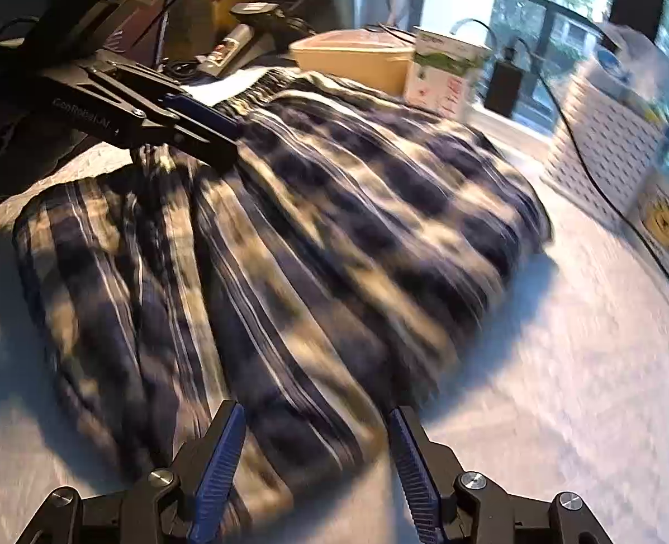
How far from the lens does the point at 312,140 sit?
192mm

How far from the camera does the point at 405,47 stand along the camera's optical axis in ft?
0.980

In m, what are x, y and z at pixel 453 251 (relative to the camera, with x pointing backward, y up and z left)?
(-0.147, 0.010, -0.053)

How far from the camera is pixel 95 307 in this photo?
11.9 centimetres

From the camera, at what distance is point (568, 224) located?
0.782 feet

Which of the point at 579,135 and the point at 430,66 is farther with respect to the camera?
the point at 430,66

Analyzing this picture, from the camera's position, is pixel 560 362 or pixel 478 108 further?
pixel 478 108

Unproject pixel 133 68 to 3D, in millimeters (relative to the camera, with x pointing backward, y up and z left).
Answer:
(-184, 154, 137)

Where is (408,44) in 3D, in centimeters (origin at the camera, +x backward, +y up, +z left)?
(-30.3, 24.5, -8.0)

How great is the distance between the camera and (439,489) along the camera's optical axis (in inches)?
2.61

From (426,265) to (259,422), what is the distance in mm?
89

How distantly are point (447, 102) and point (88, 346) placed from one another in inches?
13.36

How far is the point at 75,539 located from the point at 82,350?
86mm

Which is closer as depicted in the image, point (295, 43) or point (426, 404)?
point (426, 404)

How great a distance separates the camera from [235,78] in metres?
0.409

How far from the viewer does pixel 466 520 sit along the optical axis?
0.059 m

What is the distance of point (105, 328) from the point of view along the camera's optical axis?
0.113 metres

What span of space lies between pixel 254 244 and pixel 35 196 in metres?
0.180

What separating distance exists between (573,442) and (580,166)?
24.6 cm

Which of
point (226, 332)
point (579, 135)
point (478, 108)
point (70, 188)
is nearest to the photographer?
point (226, 332)

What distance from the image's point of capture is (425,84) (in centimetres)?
29.9

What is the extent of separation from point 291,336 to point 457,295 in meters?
0.068

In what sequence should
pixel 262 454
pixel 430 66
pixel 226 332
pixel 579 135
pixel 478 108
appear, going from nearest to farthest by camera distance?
pixel 262 454, pixel 226 332, pixel 579 135, pixel 430 66, pixel 478 108
